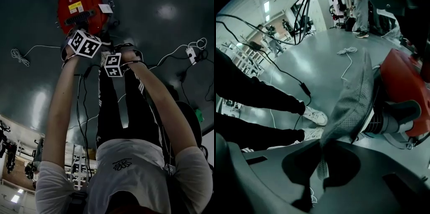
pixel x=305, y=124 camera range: 54 centimeters
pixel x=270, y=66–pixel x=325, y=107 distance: 195 centimeters
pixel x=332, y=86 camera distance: 59 centimeters
